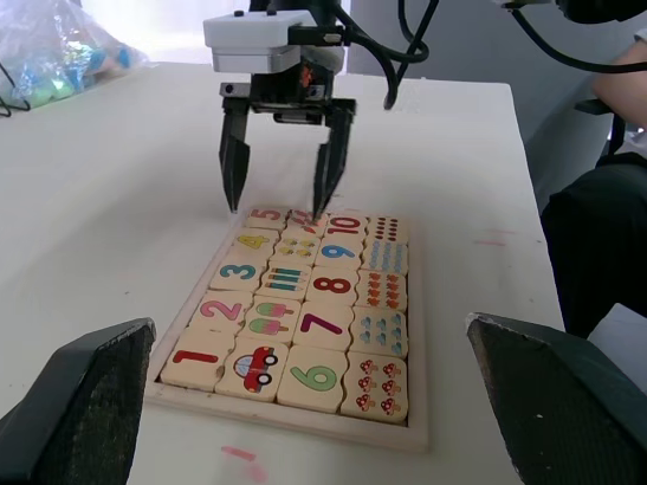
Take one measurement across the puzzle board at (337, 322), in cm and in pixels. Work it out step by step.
True size: about 12.9 cm
Edges: (190, 296), (423, 338)
Size in the image = sqrt((423 - 190)^2 + (338 - 296)^2) = 237 px
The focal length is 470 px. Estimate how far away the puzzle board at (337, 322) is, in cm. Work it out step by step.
Distance from the camera = focal length * true size / size in the image = 470 * 12.9 / 237 = 25.6 cm
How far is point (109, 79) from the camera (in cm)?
70.7
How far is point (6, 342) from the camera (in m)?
0.241
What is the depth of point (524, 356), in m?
0.081
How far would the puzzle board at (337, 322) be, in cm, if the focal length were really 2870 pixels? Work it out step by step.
Distance from the camera = focal length * true size / size in the image = 2870 * 12.9 / 237 = 156.2 cm
